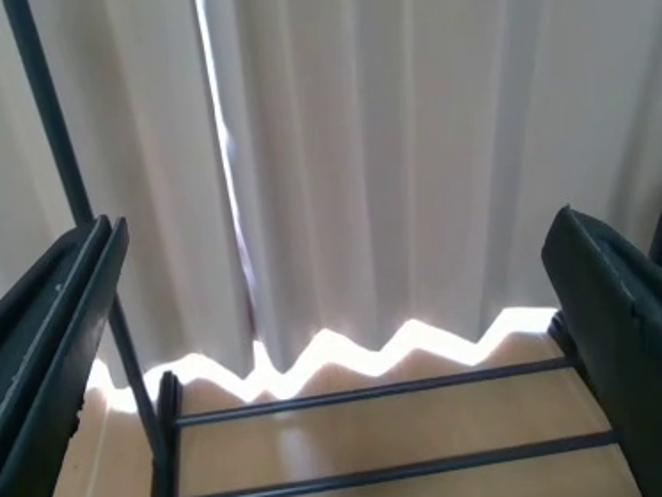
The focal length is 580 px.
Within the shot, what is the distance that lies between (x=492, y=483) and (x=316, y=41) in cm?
69.0

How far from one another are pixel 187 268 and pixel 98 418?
0.337m

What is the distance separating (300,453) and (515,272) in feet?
1.625

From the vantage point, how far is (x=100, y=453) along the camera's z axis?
3.130 feet

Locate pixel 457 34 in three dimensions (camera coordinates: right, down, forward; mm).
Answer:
(164, -284, 777)

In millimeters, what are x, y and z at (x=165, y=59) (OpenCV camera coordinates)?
(-214, -245, 733)

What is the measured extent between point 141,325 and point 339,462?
41.0cm

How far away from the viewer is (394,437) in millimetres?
957

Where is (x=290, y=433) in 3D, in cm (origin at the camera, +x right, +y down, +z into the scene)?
(-7.1, 31.3, 97.0)

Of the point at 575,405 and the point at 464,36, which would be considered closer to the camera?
the point at 464,36

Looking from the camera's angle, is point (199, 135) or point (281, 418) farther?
point (281, 418)

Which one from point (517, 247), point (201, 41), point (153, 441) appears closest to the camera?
point (201, 41)

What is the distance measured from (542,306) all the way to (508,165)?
0.347 metres

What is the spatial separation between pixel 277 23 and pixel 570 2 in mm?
391

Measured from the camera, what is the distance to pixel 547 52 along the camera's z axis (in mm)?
825

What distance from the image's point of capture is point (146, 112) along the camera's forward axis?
79.3 centimetres

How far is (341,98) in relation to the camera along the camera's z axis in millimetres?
790

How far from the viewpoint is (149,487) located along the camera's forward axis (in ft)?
2.928

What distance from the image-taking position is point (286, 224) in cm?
90.2

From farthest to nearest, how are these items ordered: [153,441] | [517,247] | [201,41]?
[517,247] → [153,441] → [201,41]

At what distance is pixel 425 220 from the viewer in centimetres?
94.8

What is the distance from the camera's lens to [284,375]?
1045mm
